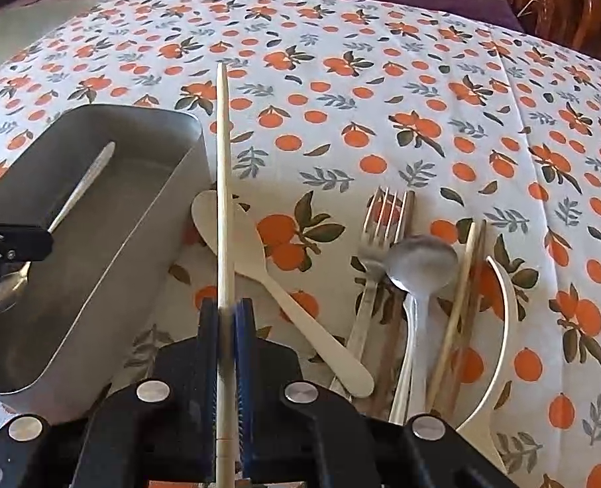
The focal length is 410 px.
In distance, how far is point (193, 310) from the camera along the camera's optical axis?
0.223 meters

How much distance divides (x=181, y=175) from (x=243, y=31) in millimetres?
344

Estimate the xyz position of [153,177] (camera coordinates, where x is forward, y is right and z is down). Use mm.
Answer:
(288, -109, -50)

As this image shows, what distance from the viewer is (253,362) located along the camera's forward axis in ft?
0.301

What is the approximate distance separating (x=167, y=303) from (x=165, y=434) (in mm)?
164

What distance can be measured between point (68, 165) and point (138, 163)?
0.056m

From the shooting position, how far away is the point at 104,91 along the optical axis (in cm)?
38.0

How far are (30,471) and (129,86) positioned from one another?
0.417 metres

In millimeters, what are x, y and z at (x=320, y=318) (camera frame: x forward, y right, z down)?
(223, 12, 41)

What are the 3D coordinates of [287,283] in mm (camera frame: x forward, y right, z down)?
(238, -7, 23)

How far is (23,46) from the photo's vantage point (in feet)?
1.634

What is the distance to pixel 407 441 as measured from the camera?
0.232ft

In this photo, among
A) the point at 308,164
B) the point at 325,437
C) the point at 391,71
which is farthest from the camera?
the point at 391,71

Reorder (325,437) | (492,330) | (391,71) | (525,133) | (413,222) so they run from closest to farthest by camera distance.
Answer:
(325,437) → (492,330) → (413,222) → (525,133) → (391,71)

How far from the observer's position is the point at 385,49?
44.6 centimetres

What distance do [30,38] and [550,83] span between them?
80.9 cm

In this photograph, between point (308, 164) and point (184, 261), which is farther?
point (308, 164)

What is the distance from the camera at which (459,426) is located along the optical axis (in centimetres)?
18.4

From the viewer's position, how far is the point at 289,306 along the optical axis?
0.734 ft

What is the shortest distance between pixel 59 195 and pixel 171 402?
257 mm

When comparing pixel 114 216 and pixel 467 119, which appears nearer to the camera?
pixel 114 216

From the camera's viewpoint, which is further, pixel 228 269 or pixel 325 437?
pixel 228 269

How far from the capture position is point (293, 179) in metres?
0.293
